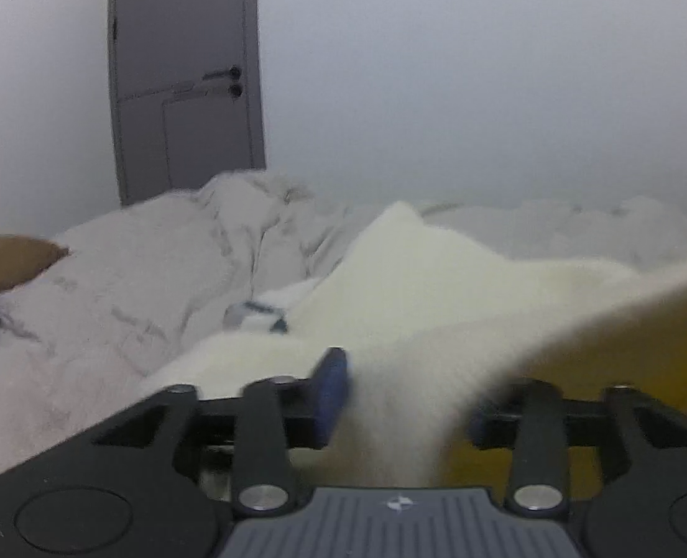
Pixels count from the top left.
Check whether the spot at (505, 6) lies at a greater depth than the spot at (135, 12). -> No
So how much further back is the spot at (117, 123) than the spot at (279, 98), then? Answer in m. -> 0.44 m
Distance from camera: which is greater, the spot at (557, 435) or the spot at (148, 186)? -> The spot at (148, 186)
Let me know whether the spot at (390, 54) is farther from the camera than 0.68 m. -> Yes
